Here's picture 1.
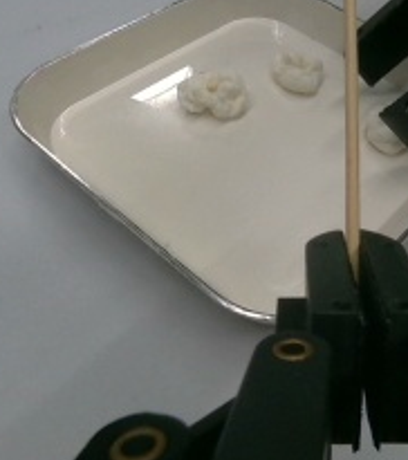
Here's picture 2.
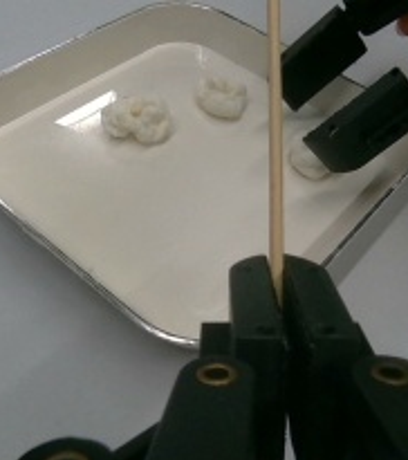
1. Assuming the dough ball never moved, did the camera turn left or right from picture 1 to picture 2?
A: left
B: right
B
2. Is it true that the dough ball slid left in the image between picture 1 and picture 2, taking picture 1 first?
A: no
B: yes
B
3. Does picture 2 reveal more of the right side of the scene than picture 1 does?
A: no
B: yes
B
